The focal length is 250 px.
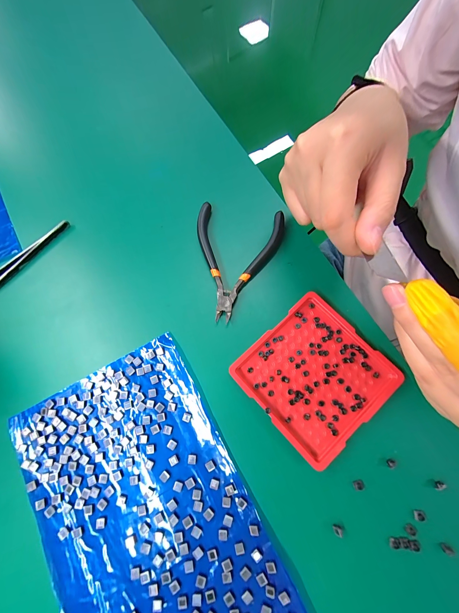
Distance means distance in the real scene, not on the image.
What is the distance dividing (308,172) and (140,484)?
0.25 m

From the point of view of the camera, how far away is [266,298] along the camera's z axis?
0.23 metres

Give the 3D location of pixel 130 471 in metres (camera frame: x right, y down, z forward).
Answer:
(-0.077, 0.129, 0.194)

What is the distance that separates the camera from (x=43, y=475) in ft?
0.64

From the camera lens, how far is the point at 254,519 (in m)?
0.18

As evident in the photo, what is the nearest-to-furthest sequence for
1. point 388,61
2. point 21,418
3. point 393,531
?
point 393,531
point 21,418
point 388,61

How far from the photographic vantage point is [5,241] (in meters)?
0.25

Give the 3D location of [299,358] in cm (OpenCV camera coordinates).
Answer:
(5.9, 4.3, 20.9)

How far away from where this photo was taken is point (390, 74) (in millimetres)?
249

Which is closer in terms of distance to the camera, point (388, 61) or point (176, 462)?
point (176, 462)

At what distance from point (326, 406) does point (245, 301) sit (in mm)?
110

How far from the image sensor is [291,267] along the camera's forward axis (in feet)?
0.76

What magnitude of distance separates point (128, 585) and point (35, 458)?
0.12m

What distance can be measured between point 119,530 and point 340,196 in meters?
0.27

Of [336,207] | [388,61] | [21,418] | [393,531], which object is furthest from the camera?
[388,61]

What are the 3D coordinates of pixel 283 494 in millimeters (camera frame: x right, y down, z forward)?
(41, 142, 187)

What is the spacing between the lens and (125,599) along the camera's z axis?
173mm

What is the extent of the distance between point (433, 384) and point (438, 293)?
0.06 metres

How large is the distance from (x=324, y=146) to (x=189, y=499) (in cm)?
25.4

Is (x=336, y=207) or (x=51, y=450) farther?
(x=51, y=450)

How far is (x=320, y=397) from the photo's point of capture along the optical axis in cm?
20.1

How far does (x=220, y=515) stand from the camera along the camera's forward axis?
0.600 feet
